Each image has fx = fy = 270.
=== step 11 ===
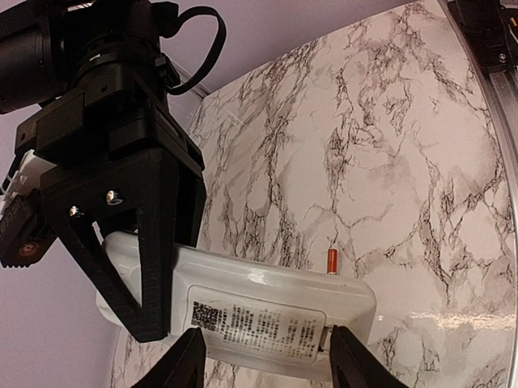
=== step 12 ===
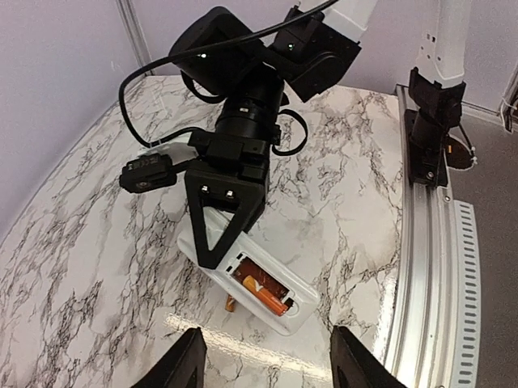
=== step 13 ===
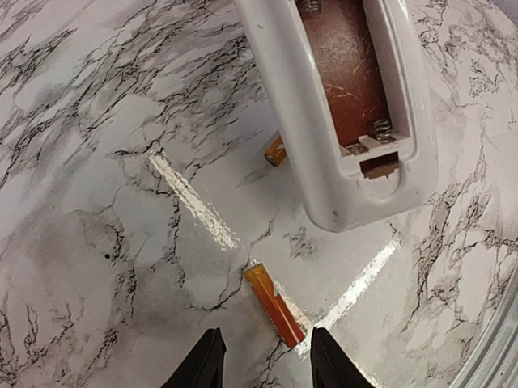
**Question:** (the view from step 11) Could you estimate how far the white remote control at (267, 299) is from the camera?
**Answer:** 10.0 cm.

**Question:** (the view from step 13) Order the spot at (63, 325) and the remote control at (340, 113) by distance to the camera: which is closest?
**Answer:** The remote control at (340, 113).

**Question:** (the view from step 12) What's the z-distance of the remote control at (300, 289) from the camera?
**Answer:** 21.3 cm.

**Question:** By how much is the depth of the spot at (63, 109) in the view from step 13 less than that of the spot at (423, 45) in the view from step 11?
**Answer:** 19.1 cm.

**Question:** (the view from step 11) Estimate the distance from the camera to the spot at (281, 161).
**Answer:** 42.6 cm.

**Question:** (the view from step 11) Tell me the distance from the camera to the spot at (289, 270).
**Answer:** 10.6 cm.

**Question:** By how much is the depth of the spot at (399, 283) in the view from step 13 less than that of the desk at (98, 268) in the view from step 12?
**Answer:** 21.2 cm.

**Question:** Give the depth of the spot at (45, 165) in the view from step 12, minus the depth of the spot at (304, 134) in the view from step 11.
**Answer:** 8.5 cm.

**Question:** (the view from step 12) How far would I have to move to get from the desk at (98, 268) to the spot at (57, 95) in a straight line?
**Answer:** 45.1 cm.

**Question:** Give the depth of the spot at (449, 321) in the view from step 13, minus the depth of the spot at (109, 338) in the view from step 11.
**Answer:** -42.2 cm.

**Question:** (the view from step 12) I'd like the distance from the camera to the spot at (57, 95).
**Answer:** 49.0 cm.

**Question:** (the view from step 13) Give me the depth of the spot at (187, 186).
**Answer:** 13.7 cm.

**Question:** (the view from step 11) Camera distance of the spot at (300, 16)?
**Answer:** 53.1 cm.

